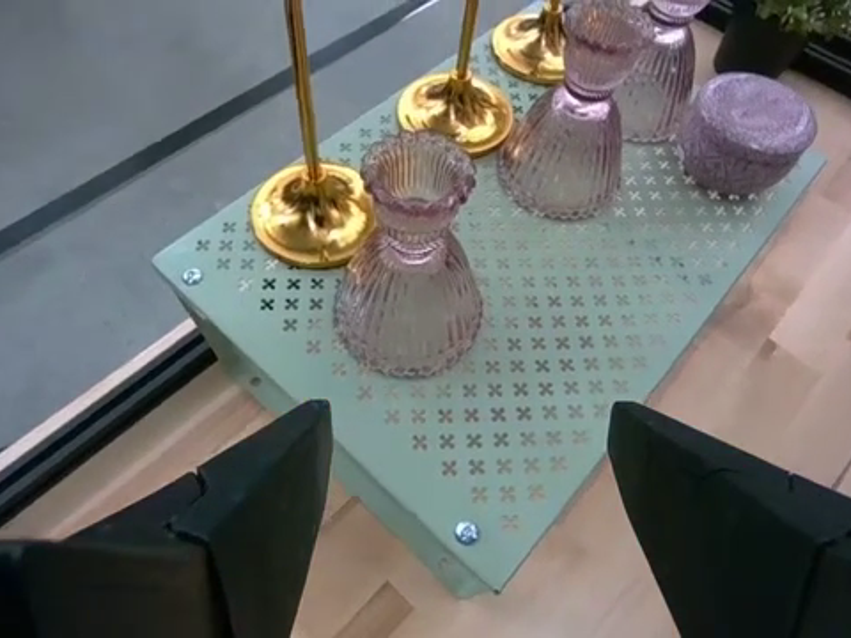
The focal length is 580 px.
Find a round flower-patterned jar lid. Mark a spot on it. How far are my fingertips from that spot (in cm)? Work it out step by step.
Where the fingertips would meet: pixel (474, 425), depth ≈ 11.0 cm
Round flower-patterned jar lid: pixel (757, 116), depth ≈ 29.0 cm
Forward = object depth - fingertip depth = 29.0 - 11.0 = 18.0 cm
Right of the fingertips ≈ 16.1 cm
Down from the fingertips ≈ -12.5 cm
Distance = √(forward² + right² + down²) = √(18.0² + 16.1² + (-12.5)²) = 27.2 cm
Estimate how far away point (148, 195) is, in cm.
151.8
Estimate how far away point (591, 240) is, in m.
0.297
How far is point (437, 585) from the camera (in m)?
0.335
